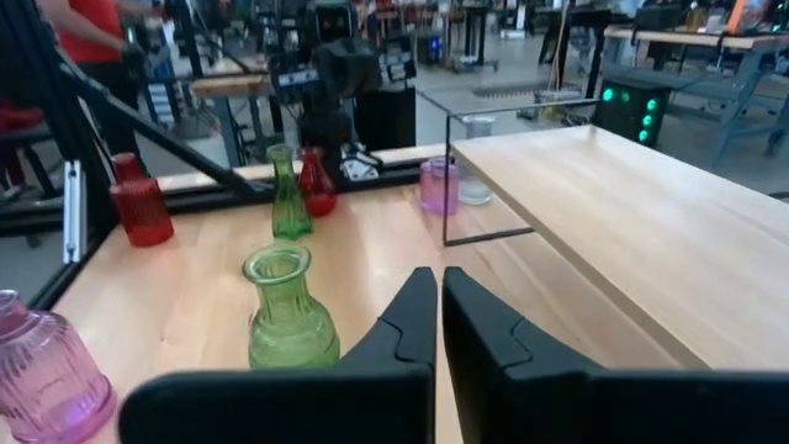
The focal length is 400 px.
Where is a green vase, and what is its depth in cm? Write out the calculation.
Location: (291, 222)
Endpoints: (287, 145), (292, 240)
Apparent size = sqrt((292 - 287)^2 + (240 - 145)^2) = 95 px
Actual size ≈ 13.4 cm
Depth = focal length * actual size / apparent size = 400 * 13.4 / 95 = 56.4 cm
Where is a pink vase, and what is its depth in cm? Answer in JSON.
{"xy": [56, 390], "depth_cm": 29.8}
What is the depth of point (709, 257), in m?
0.263
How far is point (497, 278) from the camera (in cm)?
48.2
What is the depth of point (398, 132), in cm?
292.8
